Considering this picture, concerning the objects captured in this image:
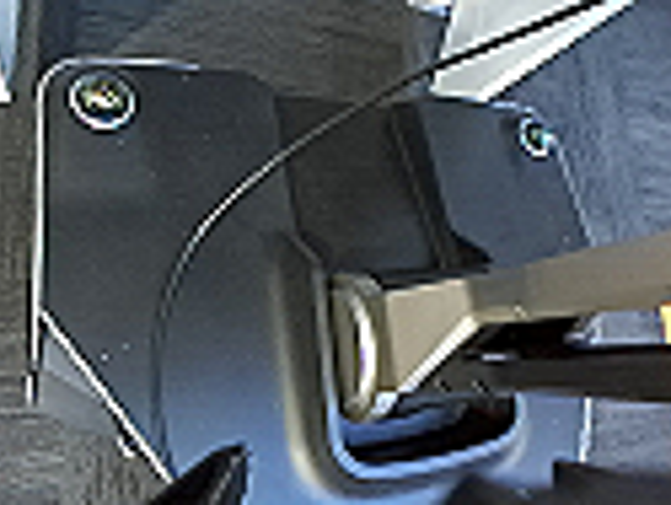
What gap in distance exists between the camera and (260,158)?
19.18 inches

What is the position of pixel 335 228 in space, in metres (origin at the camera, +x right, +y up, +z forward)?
(-0.001, 0.026, 0.528)

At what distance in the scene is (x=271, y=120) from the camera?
50.9cm

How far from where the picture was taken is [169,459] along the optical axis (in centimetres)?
36.2

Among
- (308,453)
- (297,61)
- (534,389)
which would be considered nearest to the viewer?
(534,389)

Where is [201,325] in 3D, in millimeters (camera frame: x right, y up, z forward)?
(-115, -62, 404)

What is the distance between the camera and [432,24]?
1.027 m

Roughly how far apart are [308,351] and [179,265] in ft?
0.438

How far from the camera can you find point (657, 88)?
4.417 feet

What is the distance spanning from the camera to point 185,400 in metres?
0.379

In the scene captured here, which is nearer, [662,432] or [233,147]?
[233,147]

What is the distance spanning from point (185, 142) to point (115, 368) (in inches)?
8.60

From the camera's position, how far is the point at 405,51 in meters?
0.980

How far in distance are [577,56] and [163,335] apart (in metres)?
1.234

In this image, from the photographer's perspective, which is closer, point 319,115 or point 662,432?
point 319,115

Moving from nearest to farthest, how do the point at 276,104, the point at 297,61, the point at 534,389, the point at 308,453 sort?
1. the point at 534,389
2. the point at 308,453
3. the point at 276,104
4. the point at 297,61

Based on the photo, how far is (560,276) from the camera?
244 mm

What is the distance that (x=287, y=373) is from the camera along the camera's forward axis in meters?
0.412

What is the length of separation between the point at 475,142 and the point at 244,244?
34.8cm

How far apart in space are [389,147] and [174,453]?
0.430 m

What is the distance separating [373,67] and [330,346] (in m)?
0.687

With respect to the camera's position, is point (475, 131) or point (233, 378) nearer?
point (233, 378)

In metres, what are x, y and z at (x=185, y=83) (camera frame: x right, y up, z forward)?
(-0.151, 0.170, 0.478)
